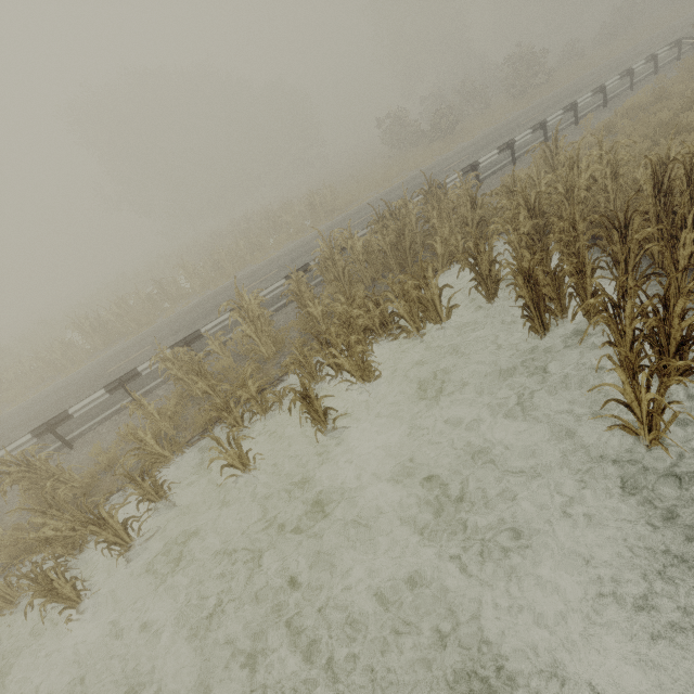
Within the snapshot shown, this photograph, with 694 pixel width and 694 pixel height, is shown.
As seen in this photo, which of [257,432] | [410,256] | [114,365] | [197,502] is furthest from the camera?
[114,365]

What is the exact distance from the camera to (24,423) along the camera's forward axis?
12.1 metres

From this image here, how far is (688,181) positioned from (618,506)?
4.94m

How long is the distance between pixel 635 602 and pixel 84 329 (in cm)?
2119

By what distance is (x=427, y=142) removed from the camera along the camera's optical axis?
26984 millimetres

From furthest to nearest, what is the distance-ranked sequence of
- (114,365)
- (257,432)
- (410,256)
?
(114,365)
(410,256)
(257,432)

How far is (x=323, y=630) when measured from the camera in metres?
4.26

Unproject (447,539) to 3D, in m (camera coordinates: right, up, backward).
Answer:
(1.29, -2.47, -4.46)

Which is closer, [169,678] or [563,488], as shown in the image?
[563,488]

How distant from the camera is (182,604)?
17.4 ft

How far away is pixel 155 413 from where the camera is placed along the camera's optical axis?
755 centimetres

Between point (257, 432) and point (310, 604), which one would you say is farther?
point (257, 432)

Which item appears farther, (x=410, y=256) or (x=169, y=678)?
(x=410, y=256)

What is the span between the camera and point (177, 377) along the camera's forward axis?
823cm

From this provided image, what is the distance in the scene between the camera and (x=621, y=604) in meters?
3.26

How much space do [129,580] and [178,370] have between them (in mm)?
4157

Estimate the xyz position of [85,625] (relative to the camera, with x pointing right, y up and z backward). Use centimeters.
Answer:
(-432, -459, -573)

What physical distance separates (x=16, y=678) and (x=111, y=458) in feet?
11.8

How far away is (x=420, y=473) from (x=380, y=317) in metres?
3.65
